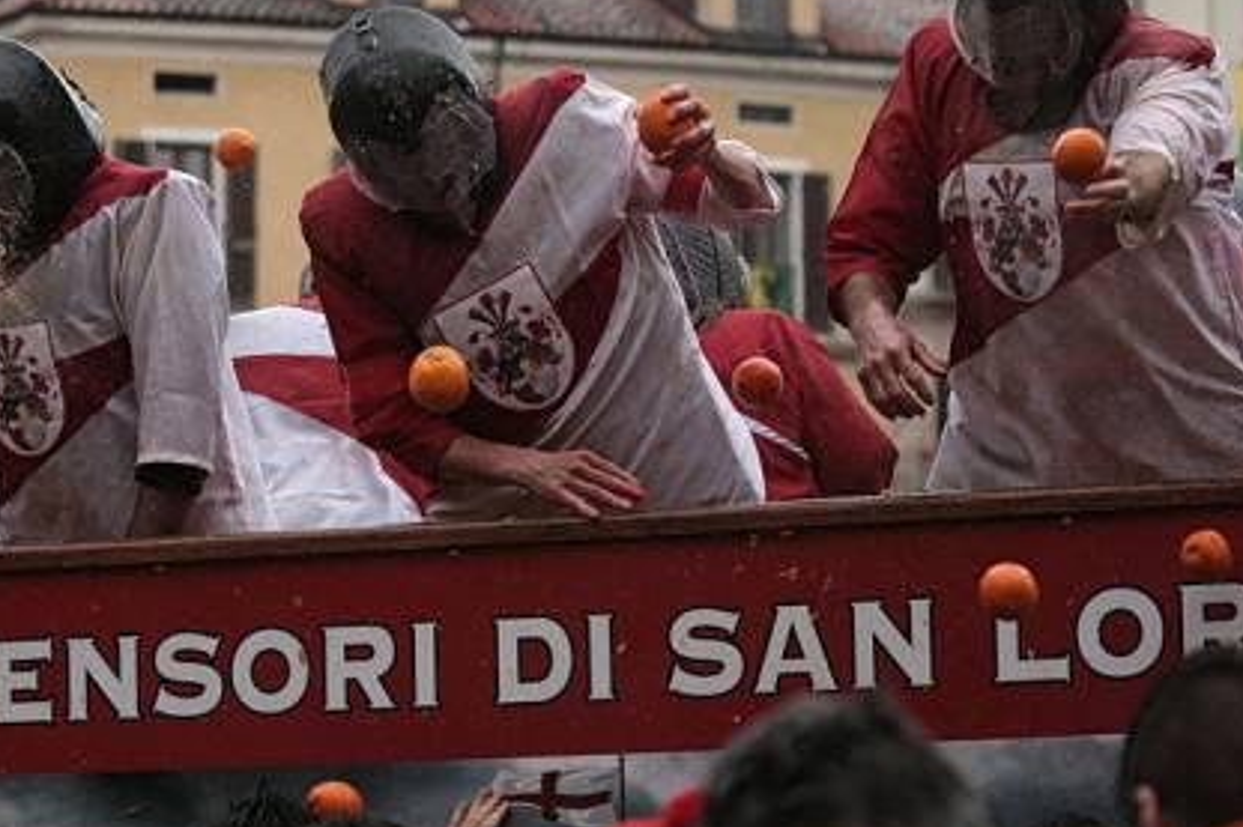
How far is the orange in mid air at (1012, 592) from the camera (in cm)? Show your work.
Edges: (977, 589), (1040, 589)
Physical size ≈ 11.7 cm
Size in the image = 1040 - 977 = 63 px
Focal length ≈ 3860 px
Distance = focal length * physical size / size in the image = 3860 * 11.7 / 63 = 716.9 cm
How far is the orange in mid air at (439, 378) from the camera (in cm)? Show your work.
Edges: (439, 344), (439, 412)
Physical size ≈ 13.7 cm
Size in the image = 412 - 344 = 68 px
Distance = focal length * physical size / size in the image = 3860 * 13.7 / 68 = 777.7 cm
